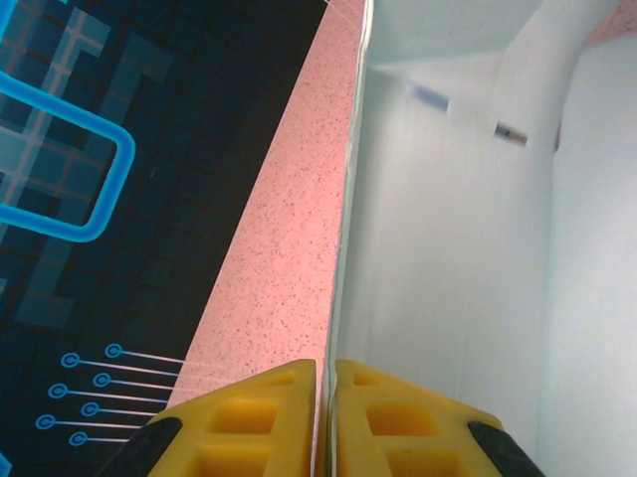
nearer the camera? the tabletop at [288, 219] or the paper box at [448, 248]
paper box
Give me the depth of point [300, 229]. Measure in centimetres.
37.4
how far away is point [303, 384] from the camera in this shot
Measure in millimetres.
76
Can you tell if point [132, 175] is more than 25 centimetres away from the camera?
Yes.
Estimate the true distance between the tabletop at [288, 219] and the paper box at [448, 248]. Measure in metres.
0.269
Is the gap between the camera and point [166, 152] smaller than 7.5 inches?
No.
